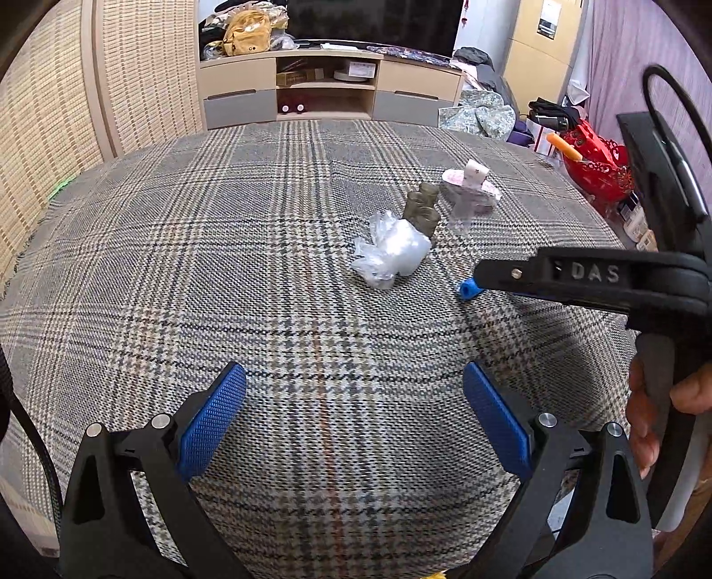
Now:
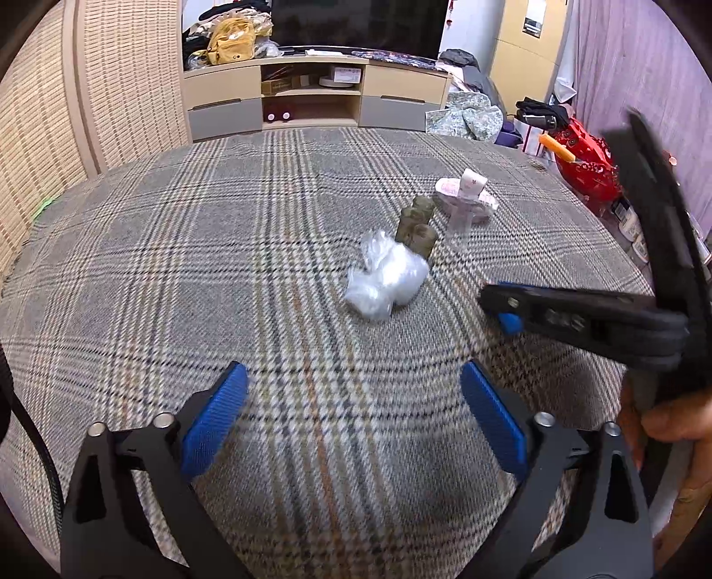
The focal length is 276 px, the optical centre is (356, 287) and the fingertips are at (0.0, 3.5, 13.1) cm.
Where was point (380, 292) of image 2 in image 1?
[384, 261]
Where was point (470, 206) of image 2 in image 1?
[474, 196]
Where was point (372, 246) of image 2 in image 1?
[379, 226]
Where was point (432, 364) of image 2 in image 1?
[431, 335]
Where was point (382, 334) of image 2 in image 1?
[384, 303]
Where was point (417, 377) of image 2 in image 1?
[416, 345]
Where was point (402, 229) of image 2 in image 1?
[407, 211]
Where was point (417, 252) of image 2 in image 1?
[420, 231]
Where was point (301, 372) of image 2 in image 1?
[309, 335]
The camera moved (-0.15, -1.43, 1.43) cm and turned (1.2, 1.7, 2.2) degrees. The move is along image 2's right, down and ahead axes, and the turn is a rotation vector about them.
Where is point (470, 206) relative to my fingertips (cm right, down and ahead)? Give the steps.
In image 1: (474, 196)
Lens distortion: too large to triangulate
Depth ≈ 24.3 cm
Right of the camera ≈ 11.0 cm
Down from the camera ≈ -7.8 cm
From the fingertips = (right, down, depth) - fingertips = (11.0, -7.8, 24.3) - (0.0, 3.5, 13.1) = (11.0, -11.3, 11.2) cm
Between the fingers? no
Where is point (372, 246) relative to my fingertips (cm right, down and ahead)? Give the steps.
In image 1: (379, 226)
Lens distortion: too large to triangulate
Depth ≈ 18.0 cm
Right of the camera = (x - centre x) · depth / focal length = (372 - 356) · 18.0 / 276 = 1.0 cm
Down from the camera = (y - centre y) · depth / focal length = (246 - 287) · 18.0 / 276 = -2.7 cm
From the fingertips = (right, down, depth) - fingertips = (1.0, -2.7, 18.0) - (0.0, 3.5, 13.1) = (1.0, -6.2, 4.9) cm
Between the fingers? no
